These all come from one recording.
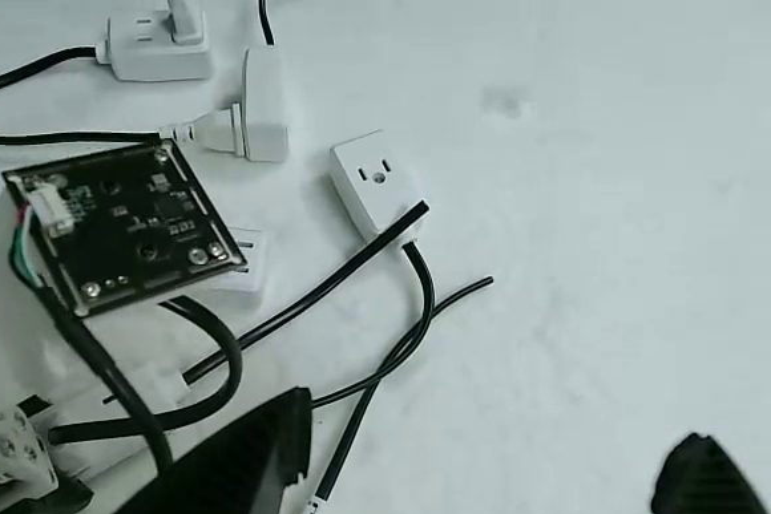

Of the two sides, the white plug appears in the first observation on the left.
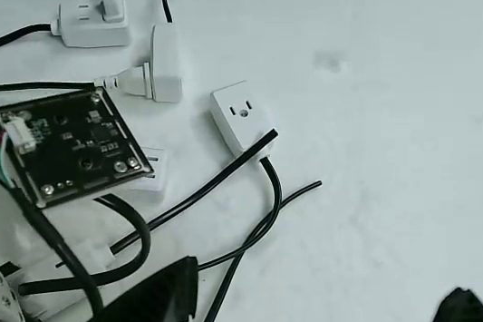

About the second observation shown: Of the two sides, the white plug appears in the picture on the left.
